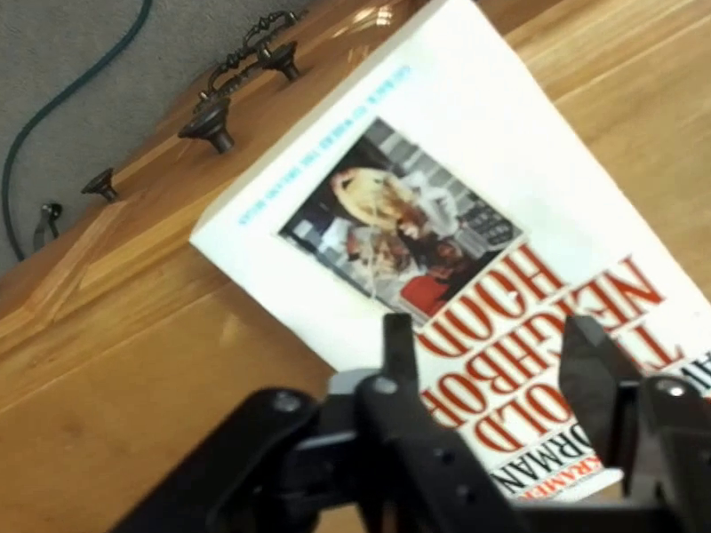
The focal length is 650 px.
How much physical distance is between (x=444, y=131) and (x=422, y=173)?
13 millimetres

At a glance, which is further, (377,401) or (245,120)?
(245,120)

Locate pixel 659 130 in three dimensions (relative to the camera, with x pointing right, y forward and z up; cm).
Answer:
(9.0, 19.3, 4.0)

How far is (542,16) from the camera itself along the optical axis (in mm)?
217

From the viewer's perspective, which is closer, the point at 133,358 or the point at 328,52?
the point at 133,358

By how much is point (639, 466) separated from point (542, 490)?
138 millimetres

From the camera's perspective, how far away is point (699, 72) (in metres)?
0.183

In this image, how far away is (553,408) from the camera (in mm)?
224

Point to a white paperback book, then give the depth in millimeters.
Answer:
[505, 141], 178 millimeters

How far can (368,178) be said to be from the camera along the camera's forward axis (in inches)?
7.31

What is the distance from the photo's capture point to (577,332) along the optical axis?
0.156 m

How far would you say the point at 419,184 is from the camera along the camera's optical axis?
18.6cm

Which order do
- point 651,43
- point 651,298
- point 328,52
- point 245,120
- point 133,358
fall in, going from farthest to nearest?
1. point 328,52
2. point 245,120
3. point 133,358
4. point 651,298
5. point 651,43

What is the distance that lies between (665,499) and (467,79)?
0.115 metres

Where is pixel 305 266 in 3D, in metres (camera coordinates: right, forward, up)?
(-0.015, 0.202, 0.000)

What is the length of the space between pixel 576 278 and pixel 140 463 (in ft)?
0.680

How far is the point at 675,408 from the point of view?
0.379ft

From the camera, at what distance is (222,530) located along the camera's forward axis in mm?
89
